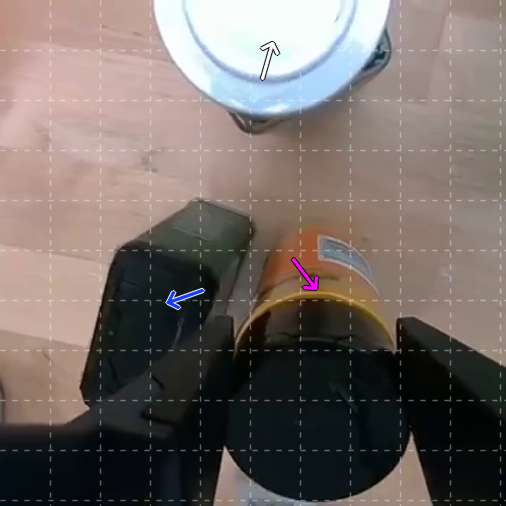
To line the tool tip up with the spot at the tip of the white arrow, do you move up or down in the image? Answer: up
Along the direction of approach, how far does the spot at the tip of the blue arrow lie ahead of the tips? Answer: 1.9 centimeters
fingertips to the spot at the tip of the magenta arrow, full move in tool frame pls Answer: 0.0 centimeters left, 1.0 centimeters up, 0.4 centimeters forward
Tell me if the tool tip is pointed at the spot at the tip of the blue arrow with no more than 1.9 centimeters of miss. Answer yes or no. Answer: no
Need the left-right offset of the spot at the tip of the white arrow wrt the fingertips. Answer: 1.1 centimeters left
